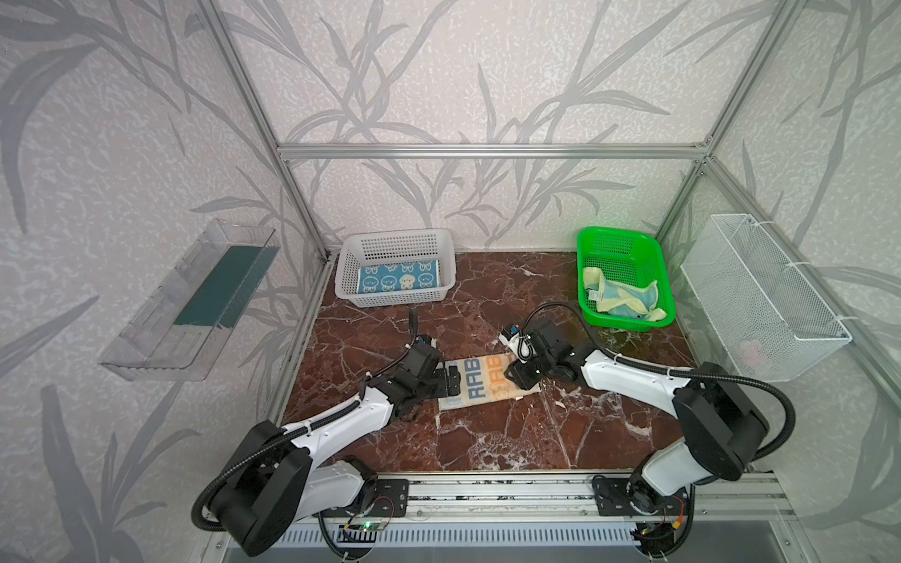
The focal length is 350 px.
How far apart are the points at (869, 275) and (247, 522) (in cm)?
101.3
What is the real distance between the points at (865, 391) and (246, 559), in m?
1.210
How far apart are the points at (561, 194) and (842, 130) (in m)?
0.622
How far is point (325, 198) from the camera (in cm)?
110.5
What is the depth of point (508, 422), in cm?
86.3
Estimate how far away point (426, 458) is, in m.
0.810
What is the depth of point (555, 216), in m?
1.172
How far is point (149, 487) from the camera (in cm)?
60.8
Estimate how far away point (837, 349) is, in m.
0.615
